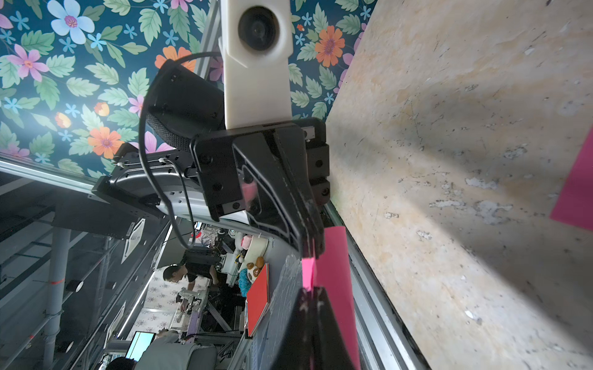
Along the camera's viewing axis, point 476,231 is 200 millimeters out.
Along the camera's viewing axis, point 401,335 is 236 millimeters out.
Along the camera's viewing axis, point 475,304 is 184 millimeters out.
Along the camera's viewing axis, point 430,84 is 312 millimeters out.
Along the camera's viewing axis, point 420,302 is 229 millimeters out.
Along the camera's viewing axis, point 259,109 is 144 millimeters out.
